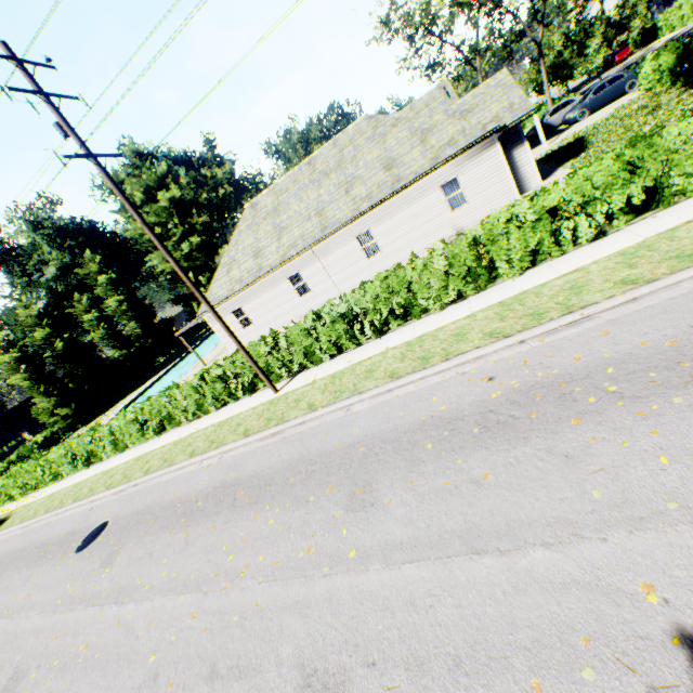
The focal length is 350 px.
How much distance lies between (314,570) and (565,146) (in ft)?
84.7

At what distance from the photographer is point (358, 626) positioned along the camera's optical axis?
434cm

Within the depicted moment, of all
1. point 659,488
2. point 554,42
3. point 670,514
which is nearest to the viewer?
point 670,514

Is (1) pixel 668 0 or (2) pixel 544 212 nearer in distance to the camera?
(2) pixel 544 212

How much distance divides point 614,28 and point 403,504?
6406 cm

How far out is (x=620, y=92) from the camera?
2388 centimetres

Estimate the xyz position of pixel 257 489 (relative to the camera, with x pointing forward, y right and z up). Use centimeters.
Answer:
(822, -212, -340)

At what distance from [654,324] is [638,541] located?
393 cm

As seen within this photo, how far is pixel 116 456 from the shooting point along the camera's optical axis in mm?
18031

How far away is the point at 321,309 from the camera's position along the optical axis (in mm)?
12727

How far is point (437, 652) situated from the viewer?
368 cm

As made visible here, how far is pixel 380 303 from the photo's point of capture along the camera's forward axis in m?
11.0

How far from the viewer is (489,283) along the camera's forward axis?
33.7ft

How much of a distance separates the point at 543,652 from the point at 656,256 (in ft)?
24.9

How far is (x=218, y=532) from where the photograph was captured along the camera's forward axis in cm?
766

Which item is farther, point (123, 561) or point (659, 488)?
point (123, 561)

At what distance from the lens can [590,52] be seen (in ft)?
98.2

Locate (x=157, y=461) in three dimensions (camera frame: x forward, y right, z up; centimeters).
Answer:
(1363, -743, -454)

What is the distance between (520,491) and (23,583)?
1550 centimetres

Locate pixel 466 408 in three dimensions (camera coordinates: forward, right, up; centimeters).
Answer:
(659, 228, -118)

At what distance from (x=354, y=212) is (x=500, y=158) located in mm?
7423

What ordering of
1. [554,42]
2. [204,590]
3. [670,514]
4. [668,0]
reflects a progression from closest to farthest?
[670,514] < [204,590] < [554,42] < [668,0]

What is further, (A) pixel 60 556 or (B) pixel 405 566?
(A) pixel 60 556
